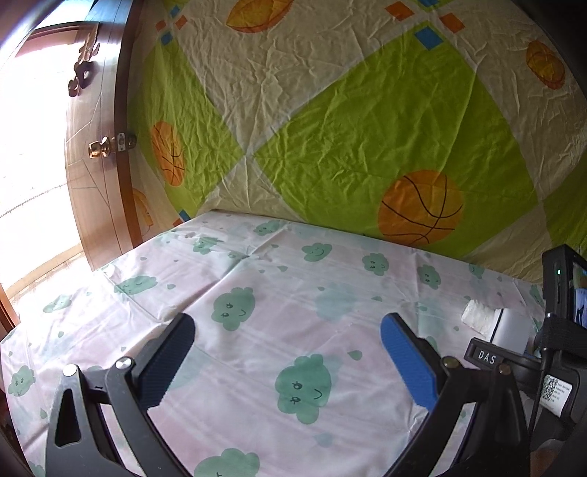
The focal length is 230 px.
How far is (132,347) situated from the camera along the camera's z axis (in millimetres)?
171

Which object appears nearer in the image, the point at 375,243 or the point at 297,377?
the point at 297,377

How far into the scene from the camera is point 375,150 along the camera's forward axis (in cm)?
29.8

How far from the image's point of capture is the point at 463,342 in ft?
0.59

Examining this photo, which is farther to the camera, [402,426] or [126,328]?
[126,328]

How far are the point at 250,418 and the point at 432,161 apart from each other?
381mm

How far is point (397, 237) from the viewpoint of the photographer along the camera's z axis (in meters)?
0.36

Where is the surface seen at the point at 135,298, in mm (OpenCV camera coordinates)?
(-192, 60, 234)

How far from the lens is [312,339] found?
204mm

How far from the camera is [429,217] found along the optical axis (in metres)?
0.31

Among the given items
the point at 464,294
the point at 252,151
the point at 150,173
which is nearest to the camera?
the point at 464,294

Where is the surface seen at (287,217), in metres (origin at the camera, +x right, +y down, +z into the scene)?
(0.002, -0.066, 0.440)

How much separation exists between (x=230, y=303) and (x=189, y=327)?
146 millimetres

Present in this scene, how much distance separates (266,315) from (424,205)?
0.29 meters

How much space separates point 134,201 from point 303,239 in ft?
1.78

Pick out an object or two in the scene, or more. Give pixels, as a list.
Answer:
- sponge [512,328]
- brass knob [101,149]

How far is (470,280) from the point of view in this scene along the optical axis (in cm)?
28.6

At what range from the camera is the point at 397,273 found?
1.007ft
